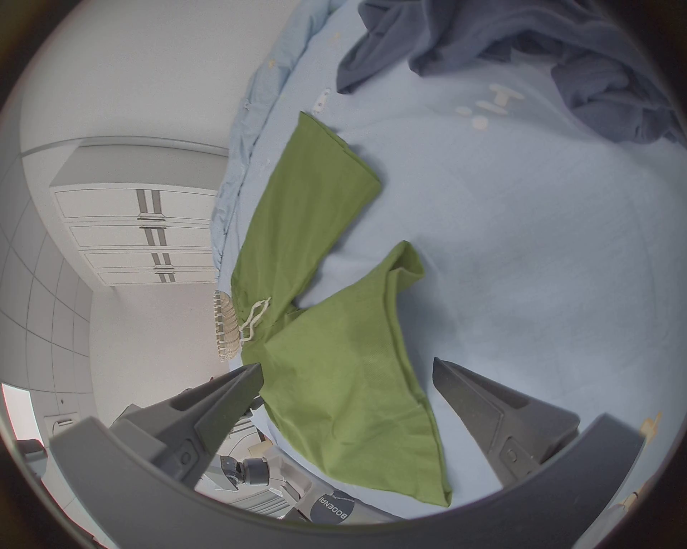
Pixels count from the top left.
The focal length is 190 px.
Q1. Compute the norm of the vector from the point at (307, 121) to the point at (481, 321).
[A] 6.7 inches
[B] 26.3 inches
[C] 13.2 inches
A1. [C] 13.2 inches

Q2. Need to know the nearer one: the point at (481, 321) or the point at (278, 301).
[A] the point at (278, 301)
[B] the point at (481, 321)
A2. [B] the point at (481, 321)

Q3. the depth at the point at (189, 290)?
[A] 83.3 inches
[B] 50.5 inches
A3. [A] 83.3 inches

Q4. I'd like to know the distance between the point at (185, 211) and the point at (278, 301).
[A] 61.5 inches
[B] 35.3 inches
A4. [A] 61.5 inches

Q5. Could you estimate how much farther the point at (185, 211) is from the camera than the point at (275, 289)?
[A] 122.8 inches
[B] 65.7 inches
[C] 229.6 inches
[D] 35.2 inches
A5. [D] 35.2 inches

